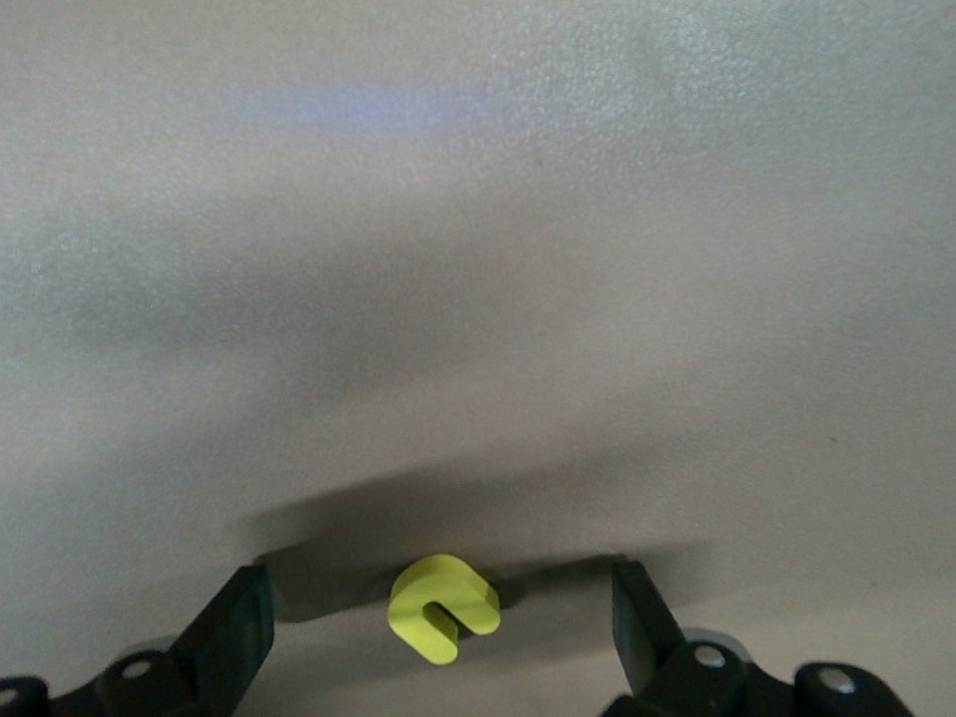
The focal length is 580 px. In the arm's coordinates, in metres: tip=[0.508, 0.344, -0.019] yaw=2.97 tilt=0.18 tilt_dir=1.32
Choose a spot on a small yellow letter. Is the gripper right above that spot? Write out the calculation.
Small yellow letter: pixel (442, 608)
Spot straight below the gripper: (443, 571)
Offset right in the image ≈ 0.001 m
Offset up in the image ≈ -0.001 m
Image right, in the arm's axes = (cos(yaw), sin(yaw)) = (cos(2.97), sin(2.97)) = (-0.985, 0.171)
Image up, in the arm's axes = (-sin(yaw), cos(yaw)) = (-0.171, -0.985)
Move = offset right × image right + offset up × image up = 0.001 × (-0.985, 0.171) + (-0.001) × (-0.171, -0.985) = (-0.001, 0.001) m
Goal = tip + move = (0.508, 0.344) + (-0.001, 0.001) = (0.507, 0.345) m
Length of the move = √((-0.001)² + 0.001²) = 0.001 m
Lined up (within 0.02 m)? 0.001 < 0.02, so yes
